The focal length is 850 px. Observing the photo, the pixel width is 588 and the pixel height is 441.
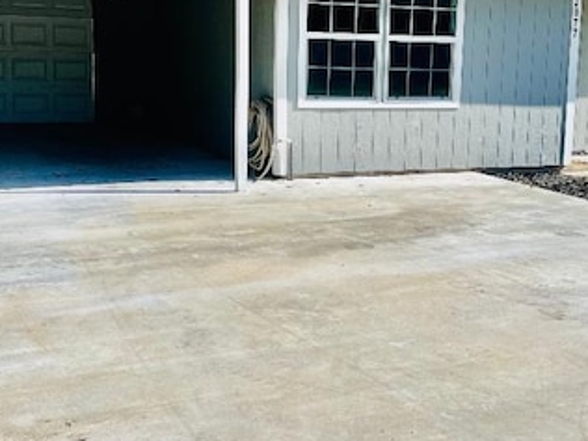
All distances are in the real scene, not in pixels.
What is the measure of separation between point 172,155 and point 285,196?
305 centimetres

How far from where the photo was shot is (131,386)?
364 cm

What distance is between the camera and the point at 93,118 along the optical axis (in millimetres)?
14300

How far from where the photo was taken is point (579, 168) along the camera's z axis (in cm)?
1013

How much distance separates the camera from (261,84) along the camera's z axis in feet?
30.2

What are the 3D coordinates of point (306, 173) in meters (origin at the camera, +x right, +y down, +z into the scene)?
(0.13, -0.50, 9.03)

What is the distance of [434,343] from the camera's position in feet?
13.8

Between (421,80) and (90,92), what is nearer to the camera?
(421,80)

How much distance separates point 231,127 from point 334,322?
5757 millimetres

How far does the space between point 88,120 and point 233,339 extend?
10.8 metres

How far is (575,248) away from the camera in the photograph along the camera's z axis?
6174mm

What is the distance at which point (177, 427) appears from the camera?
3256 millimetres

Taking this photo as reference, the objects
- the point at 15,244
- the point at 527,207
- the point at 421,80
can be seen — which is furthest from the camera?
the point at 421,80

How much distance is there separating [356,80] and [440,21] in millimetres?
1181

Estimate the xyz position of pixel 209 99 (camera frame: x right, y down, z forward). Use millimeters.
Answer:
(-1073, -1548, 10828)

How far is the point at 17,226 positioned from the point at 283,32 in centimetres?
339

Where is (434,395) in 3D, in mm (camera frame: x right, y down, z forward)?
(589, 728, 3567)

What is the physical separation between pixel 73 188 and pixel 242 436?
18.3 feet

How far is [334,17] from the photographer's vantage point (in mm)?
8749

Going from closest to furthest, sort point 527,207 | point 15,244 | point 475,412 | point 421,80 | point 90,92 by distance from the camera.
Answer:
point 475,412 < point 15,244 < point 527,207 < point 421,80 < point 90,92

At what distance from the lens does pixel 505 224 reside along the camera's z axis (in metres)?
6.98

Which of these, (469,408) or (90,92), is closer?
(469,408)

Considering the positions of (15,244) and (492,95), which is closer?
(15,244)
